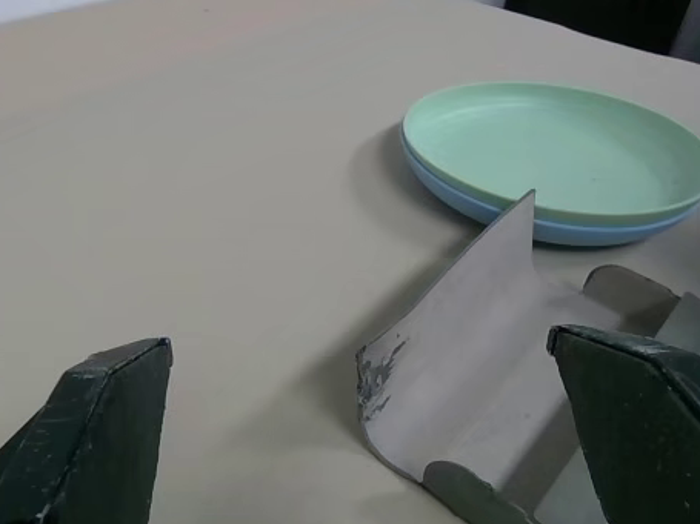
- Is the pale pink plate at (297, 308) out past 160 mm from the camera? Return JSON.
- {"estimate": null}
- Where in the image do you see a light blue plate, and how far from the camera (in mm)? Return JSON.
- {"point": [574, 232], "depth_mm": 331}
